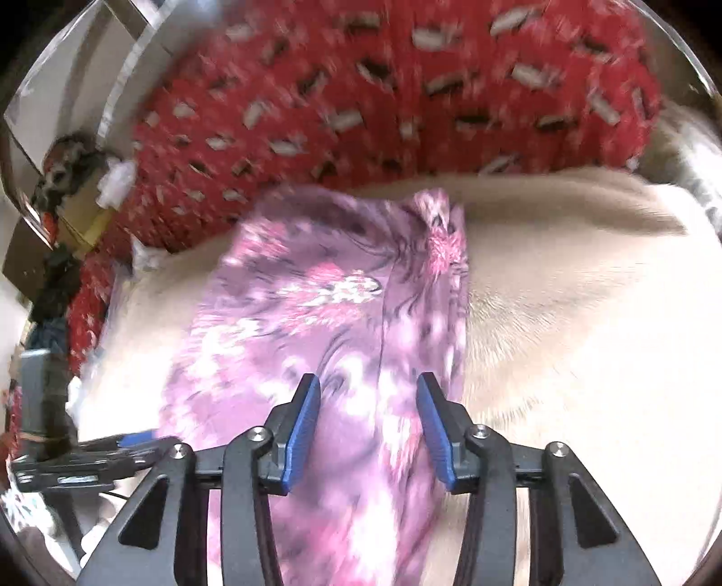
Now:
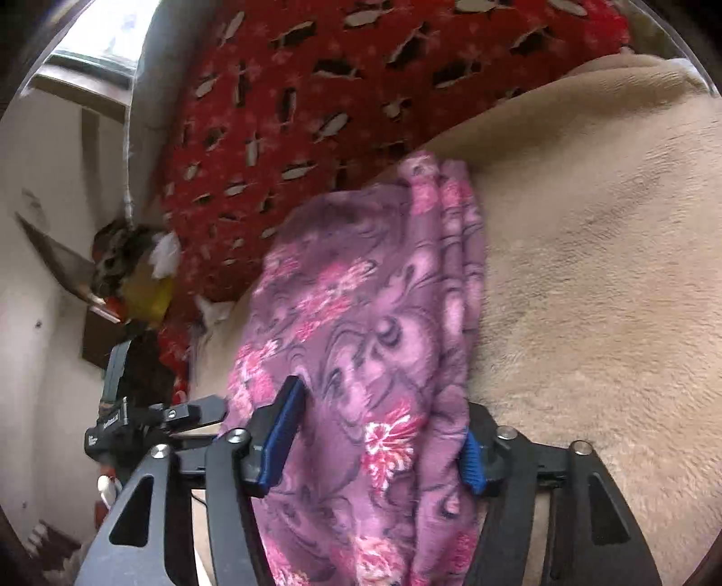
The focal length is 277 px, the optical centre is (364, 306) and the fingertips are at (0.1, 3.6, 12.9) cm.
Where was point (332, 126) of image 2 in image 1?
[342, 121]
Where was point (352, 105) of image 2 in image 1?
[371, 109]
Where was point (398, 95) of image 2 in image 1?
[417, 118]
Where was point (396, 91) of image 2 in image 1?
[417, 114]
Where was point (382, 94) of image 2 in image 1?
[404, 112]
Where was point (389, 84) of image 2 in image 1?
[415, 106]
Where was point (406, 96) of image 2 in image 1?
[423, 122]
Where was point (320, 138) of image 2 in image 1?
[326, 126]
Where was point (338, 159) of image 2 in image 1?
[332, 152]
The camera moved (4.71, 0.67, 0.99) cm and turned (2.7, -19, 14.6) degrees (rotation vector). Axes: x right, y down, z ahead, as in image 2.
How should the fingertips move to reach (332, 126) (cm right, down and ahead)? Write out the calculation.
In image 1: (342, 121)
Lens distortion: too large to triangulate
Depth by eye ≈ 25.4 cm
Right of the camera ≈ -3.5 cm
Down from the camera ≈ -19.6 cm
Offset = (right, down, depth) - fingertips = (-3.5, -19.6, 25.4) - (0.1, 3.6, 12.9) = (-3.6, -23.2, 12.5) cm
Is that point where the fingertips would close? no
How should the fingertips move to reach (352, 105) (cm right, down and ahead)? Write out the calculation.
In image 1: (371, 109)
Lens distortion: too large to triangulate
Depth by eye ≈ 22.9 cm
Right of the camera ≈ -1.2 cm
Down from the camera ≈ -20.7 cm
Offset = (right, down, depth) - fingertips = (-1.2, -20.7, 22.9) - (0.1, 3.6, 12.9) = (-1.3, -24.3, 10.0) cm
Is that point where the fingertips would close? no
